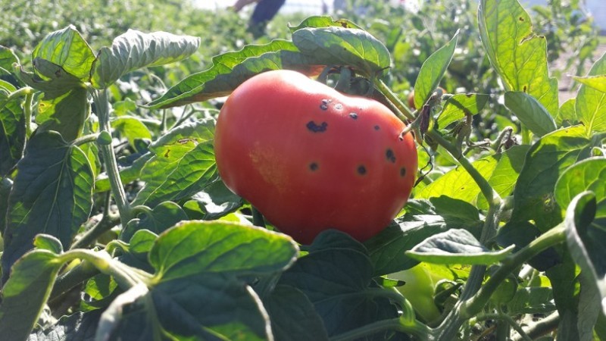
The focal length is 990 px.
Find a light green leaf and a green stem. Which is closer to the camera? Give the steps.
Light green leaf: pixel (220, 251), depth ≈ 31.8 cm
Green stem: pixel (110, 157), depth ≈ 44.5 cm
Depths: 31.8 < 44.5
Answer: light green leaf
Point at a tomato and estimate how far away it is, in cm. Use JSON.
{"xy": [314, 155], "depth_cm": 37.3}
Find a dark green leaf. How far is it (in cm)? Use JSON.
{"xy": [232, 73], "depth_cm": 42.7}
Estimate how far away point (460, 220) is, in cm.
40.5
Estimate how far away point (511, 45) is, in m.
0.435
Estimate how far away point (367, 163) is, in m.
0.377
